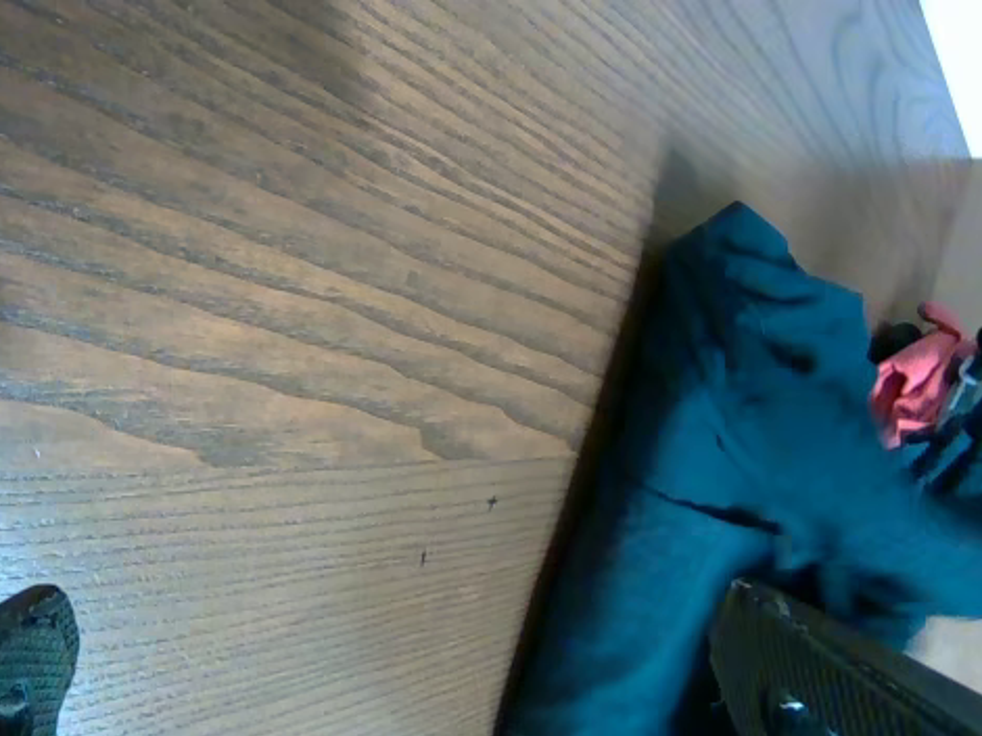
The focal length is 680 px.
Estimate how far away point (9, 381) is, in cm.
13.5
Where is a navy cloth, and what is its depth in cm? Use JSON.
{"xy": [755, 484], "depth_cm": 28.0}
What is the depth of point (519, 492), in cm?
27.4
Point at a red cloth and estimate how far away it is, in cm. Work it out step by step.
Pixel: (914, 385)
Edges: (885, 360), (949, 395)
Apparent size = sqrt((949 - 885)**2 + (395 - 360)**2) = 73 px
Physical size ~ 6.4 cm
Depth = focal length * physical size / apparent size = 680 * 6.4 / 73 = 59.6 cm
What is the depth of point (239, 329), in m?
0.17
